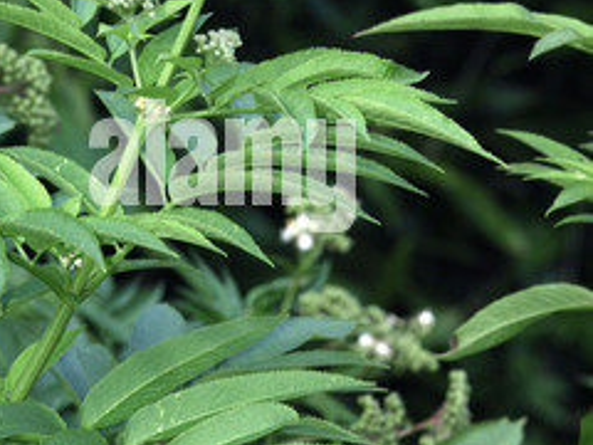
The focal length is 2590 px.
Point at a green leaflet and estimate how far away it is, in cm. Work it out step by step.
Pixel: (228, 399)
Edges: (127, 426), (364, 381)
Size in pixels = sqrt((364 - 127)**2 + (426 - 381)**2) = 241 px
Real size ~ 9.3 cm
Distance = focal length * real size / size in pixels = 2590 * 9.3 / 241 = 99.9 cm
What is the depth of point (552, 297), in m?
1.138
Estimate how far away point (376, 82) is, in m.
1.001
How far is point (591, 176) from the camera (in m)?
1.097
